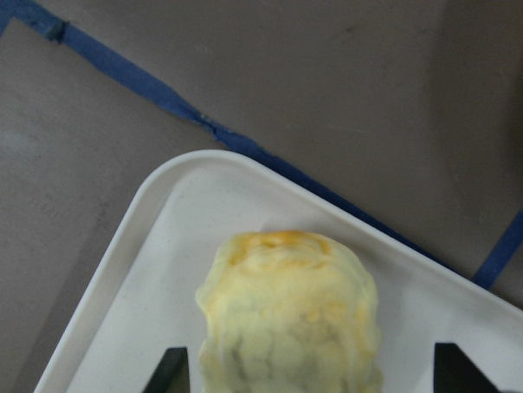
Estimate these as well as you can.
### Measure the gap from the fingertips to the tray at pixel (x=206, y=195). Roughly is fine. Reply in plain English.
The gap is 3 inches.

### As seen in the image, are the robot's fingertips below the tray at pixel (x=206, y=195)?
Yes.

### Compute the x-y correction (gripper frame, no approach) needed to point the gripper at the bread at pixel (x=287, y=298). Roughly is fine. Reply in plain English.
You'd go 0 inches left and 1 inch up.

